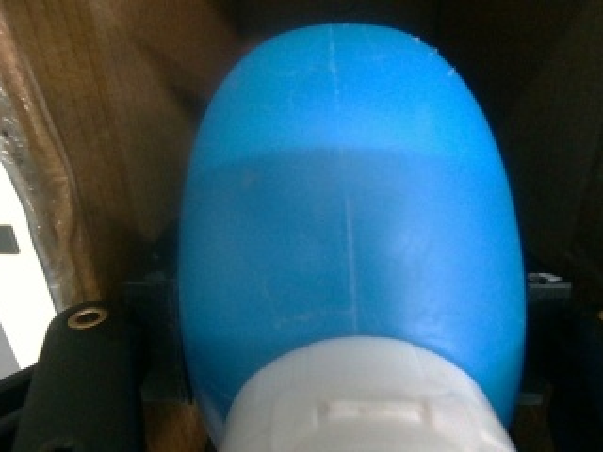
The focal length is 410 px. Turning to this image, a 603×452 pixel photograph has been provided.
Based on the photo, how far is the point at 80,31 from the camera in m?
0.07

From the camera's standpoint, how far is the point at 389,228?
67 millimetres

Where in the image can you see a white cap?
[368,403]

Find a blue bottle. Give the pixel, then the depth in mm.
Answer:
(349,217), 67 mm

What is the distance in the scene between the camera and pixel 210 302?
7.0 cm

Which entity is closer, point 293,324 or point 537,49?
point 293,324

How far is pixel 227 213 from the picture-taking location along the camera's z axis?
2.78 inches

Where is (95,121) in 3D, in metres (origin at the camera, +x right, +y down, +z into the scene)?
(-0.037, -0.019, 0.072)

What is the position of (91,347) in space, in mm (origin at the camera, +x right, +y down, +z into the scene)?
(-34, 20, 65)

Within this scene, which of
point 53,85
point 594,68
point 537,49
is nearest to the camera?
point 53,85

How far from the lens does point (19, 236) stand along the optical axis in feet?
0.87

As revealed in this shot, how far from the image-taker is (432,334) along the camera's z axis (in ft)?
0.21

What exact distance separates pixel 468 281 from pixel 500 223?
0.044ft

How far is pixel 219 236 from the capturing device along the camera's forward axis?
71 millimetres

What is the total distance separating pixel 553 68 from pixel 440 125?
0.160 feet

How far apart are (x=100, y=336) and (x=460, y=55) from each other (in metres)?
0.16

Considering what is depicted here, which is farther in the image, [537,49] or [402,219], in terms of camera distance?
[537,49]

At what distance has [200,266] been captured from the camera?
2.81 inches
